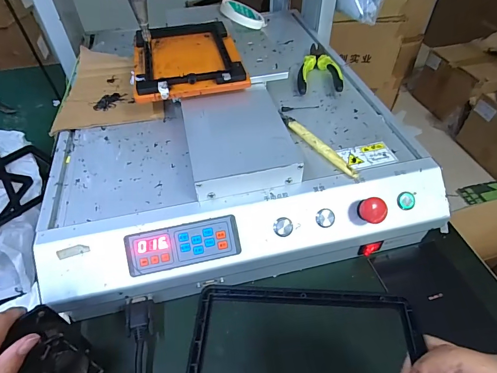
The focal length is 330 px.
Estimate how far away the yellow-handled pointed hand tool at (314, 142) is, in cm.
41.9
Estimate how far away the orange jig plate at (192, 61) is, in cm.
49.2
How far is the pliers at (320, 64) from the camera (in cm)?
53.3
